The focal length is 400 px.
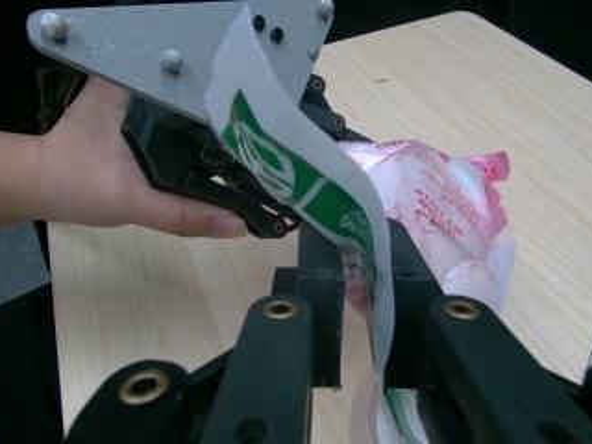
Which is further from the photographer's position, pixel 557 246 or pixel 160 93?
pixel 557 246

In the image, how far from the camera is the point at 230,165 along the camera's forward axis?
0.582 feet

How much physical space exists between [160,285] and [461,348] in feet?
0.930

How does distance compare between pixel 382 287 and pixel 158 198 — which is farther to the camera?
pixel 158 198

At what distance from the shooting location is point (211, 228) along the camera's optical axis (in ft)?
0.621

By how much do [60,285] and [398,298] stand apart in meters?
0.313

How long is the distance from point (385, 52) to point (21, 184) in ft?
1.458

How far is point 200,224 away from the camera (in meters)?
0.189

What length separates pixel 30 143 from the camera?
0.208 meters

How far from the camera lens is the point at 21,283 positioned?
1.049 metres

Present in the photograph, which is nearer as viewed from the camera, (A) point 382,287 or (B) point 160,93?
(A) point 382,287

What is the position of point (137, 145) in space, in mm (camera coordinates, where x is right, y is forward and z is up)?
(-69, 179, 34)

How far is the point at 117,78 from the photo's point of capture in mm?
109

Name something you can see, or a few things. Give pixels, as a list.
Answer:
- bag (441, 217)

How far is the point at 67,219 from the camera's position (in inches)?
8.39

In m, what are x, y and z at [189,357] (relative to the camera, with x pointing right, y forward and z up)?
(-0.072, 0.275, -0.092)

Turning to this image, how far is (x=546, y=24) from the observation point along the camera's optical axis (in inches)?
50.28

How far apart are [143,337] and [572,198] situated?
1.218ft
